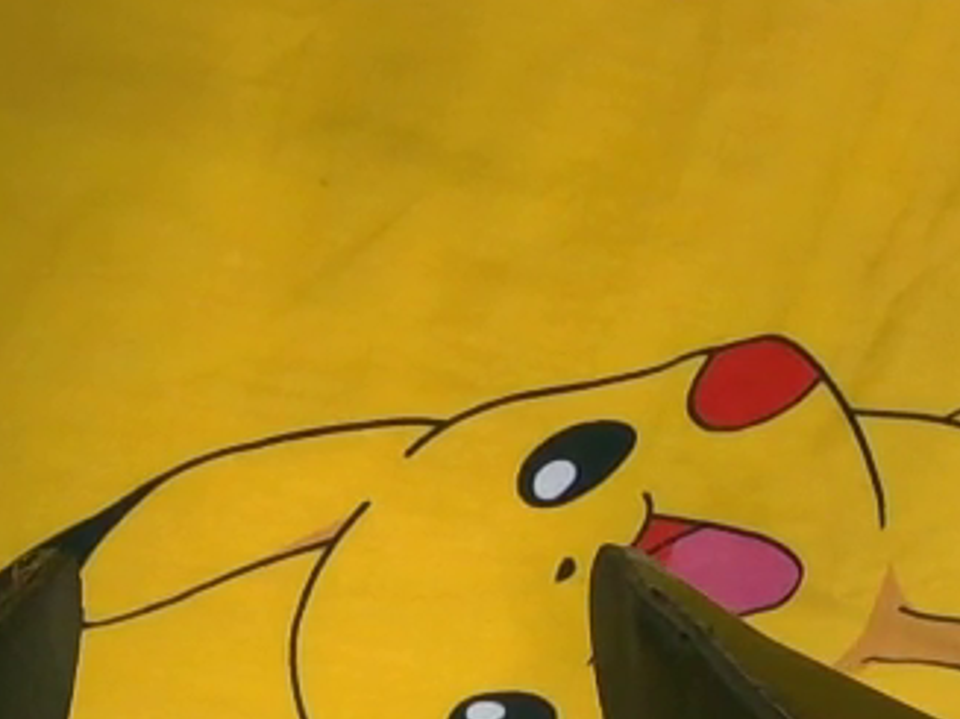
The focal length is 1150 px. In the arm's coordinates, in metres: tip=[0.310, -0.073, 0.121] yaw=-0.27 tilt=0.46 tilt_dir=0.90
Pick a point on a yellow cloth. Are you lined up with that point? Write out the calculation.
Yellow cloth: at (83, 104)
Where the gripper would land: (242, 308)
Offset right in the image ≈ -0.028 m
Offset up in the image ≈ 0.043 m
Image right, in the arm's axes = (cos(yaw), sin(yaw)) = (cos(-0.27), sin(-0.27)) = (0.964, -0.267)
Image up, in the arm's axes = (-sin(yaw), cos(yaw)) = (0.267, 0.964)
Move = offset right × image right + offset up × image up = -0.028 × (0.964, -0.267) + 0.043 × (0.267, 0.964) = (-0.016, 0.049) m
New position = tip + move = (0.310, -0.073) + (-0.016, 0.049) = (0.294, -0.024) m
Length of the move = √((-0.016)² + 0.049²) = 0.052 m
Lined up (within 0.02 m)? 0.052 ≥ 0.02, so no
